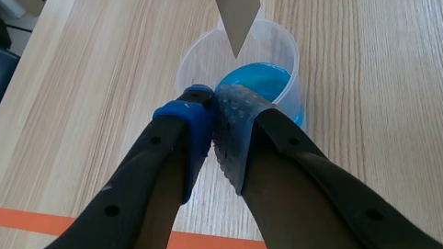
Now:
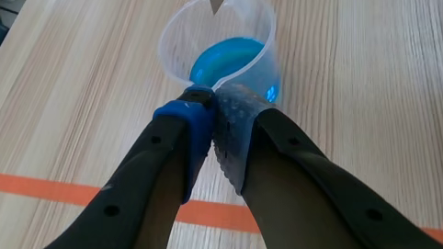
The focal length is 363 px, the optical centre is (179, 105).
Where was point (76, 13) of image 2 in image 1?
[86, 38]
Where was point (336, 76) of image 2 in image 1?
[363, 99]
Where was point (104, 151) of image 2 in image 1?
hidden
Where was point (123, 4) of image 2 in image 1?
[133, 27]
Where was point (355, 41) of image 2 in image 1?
[380, 60]
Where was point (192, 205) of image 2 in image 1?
[222, 242]
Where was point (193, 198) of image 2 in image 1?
[221, 234]
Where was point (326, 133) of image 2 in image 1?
[357, 161]
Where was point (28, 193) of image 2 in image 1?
[52, 231]
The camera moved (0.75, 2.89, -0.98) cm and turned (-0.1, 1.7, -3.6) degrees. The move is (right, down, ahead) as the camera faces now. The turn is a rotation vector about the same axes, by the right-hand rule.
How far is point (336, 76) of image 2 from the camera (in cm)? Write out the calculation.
In image 1: (363, 99)
Lens distortion: small
With the camera's turn undone = (363, 99) rotated by (0.1, -1.7, 3.6) degrees = (350, 110)
Parallax in y = 110 - 76 = 34 px
Pixels from centre = 110 - 105 = 5 px
Depth = (focal length · move down - pixels from centre · move ahead) / parallax = (363 · 2.89 - 5 · (-0.98)) / 34 = (1049.07 - (-4.9)) / 34 = 1053.97 / 34 = 31.0 cm
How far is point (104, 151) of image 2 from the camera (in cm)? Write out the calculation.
In image 1: hidden, so can't triangulate
Estimated depth ≈ 37.1 cm
